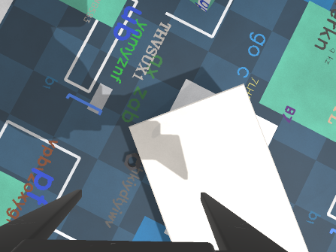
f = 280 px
Question: For this image, is the box at (217,166) less than 4.7 inches away from the camera? Answer yes or no.
Answer: No

Question: For this image, is the nut at (129,164) less than 4 inches away from the camera? Answer yes or no.
Answer: No

Question: For this image, is the point at (85,3) less than 18 inches away from the camera? Answer yes or no.
Answer: Yes

